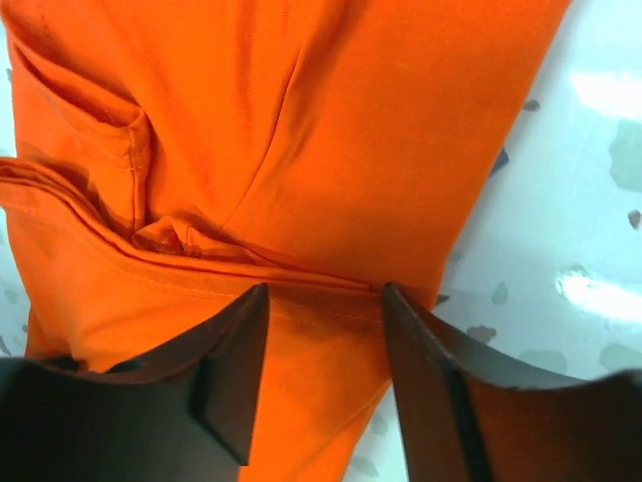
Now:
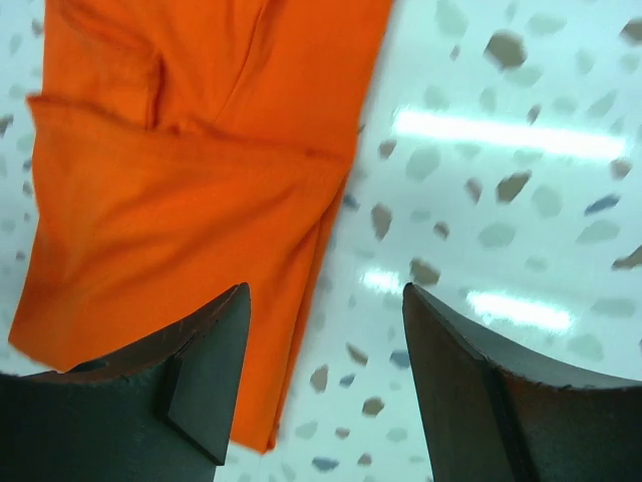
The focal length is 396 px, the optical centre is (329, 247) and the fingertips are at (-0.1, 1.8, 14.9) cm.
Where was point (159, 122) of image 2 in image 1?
[151, 216]
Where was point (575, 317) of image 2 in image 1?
out of view
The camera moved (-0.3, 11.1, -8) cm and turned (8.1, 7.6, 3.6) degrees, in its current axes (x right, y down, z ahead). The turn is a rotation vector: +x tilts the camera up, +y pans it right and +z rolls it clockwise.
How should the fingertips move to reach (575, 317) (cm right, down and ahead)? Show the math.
Match in image 1: out of view, so can't triangulate
Depth by eye ≈ 22.0 cm
Right of the camera ≈ 13.9 cm
Down from the camera ≈ 4.0 cm
From the fingertips = (right, down, depth) − fingertips = (13.9, 4.0, 22.0) − (-0.1, 1.8, 14.9) = (14.0, 2.2, 7.1) cm
Is that point where the fingertips would close? no
